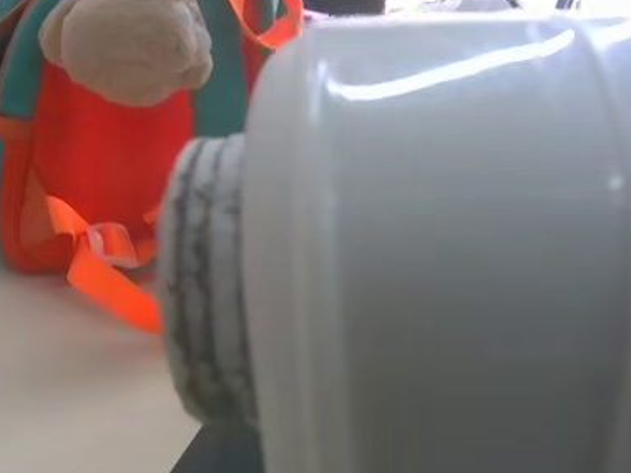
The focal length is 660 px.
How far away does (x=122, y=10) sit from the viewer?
309 millimetres

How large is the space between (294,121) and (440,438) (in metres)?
0.029

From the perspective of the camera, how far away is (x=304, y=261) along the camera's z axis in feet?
0.169

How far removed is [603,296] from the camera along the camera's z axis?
5.0 centimetres

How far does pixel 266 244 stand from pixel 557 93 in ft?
0.093

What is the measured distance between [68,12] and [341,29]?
29.0cm

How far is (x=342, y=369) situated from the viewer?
51 mm

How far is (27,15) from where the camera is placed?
1.089ft

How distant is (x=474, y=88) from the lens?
0.058m

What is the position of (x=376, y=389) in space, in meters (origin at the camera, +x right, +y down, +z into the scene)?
(0.005, 0.012, 0.051)

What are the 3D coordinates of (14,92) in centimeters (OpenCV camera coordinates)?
(-15.4, -7.4, 34.4)

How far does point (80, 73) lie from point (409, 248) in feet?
1.006

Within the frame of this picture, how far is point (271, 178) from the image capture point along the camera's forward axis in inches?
2.13

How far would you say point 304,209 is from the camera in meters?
0.052

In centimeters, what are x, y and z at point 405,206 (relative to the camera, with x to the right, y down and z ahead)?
(0.7, -0.2, 5.2)

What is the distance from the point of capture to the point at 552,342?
0.050 m
